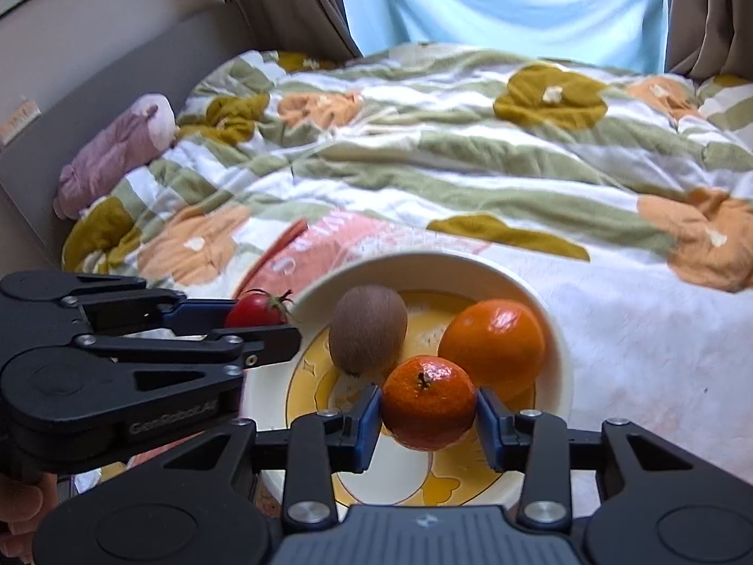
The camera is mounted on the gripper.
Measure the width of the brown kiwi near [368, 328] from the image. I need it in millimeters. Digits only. 50
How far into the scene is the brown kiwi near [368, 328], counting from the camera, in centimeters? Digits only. 24.4
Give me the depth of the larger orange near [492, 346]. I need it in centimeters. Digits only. 20.7
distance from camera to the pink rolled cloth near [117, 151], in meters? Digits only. 0.734
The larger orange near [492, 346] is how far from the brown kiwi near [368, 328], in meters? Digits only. 0.079
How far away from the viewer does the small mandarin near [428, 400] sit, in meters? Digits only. 0.124
